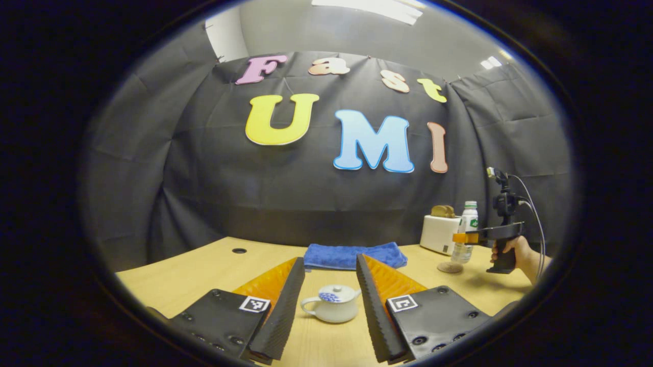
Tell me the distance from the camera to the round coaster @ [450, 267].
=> About 361 mm
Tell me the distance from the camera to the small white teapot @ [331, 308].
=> About 201 mm
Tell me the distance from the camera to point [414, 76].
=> About 766 mm
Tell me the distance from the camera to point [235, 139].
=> About 666 mm
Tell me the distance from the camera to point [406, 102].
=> About 730 mm
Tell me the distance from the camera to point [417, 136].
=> About 709 mm
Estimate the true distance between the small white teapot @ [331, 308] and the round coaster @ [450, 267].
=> About 434 mm
